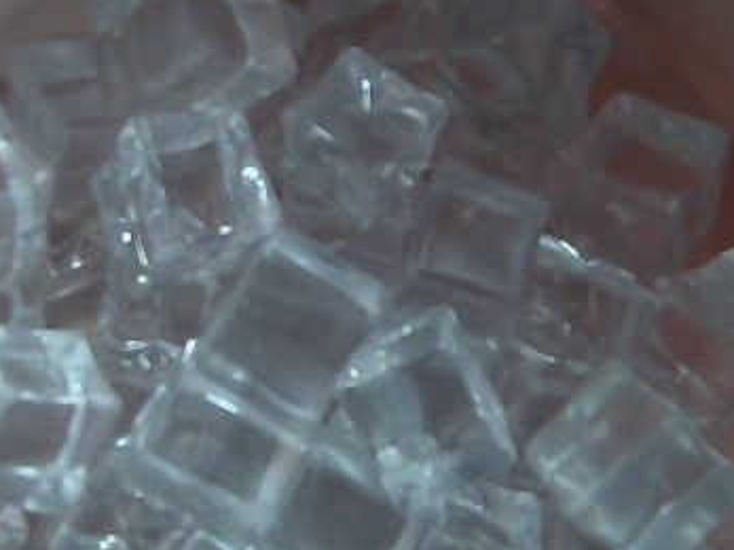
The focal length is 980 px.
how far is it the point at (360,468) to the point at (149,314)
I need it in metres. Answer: 0.042 metres
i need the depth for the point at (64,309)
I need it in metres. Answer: 0.159 metres
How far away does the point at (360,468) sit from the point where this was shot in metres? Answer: 0.157 metres
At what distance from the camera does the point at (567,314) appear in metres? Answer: 0.162 metres
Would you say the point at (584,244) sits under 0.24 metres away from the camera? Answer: yes
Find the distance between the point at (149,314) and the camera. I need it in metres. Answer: 0.157 metres
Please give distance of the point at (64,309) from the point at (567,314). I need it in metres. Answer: 0.082 metres
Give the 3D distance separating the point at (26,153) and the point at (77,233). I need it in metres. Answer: 0.015 metres
